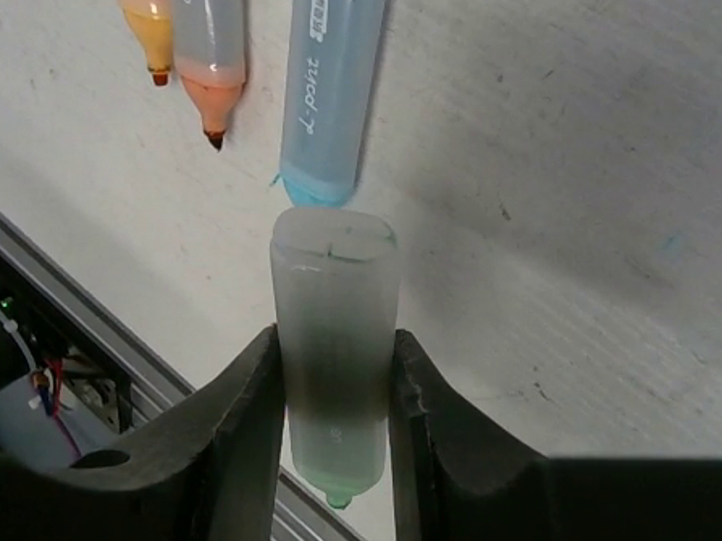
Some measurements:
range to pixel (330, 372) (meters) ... 0.13
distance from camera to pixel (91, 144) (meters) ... 0.27
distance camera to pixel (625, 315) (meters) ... 0.16
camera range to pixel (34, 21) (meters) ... 0.25
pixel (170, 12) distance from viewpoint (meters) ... 0.18
